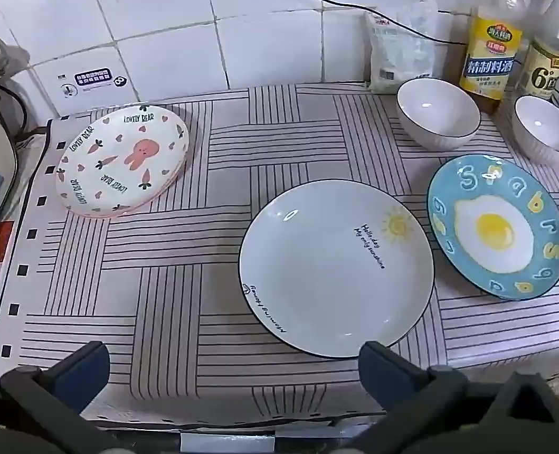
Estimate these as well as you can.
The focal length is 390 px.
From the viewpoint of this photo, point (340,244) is 431 millimetres away.
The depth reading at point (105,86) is 564 millimetres.
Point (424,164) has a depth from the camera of 498 millimetres.
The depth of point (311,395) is 370 millimetres.
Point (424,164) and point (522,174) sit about 139 millimetres from each other.
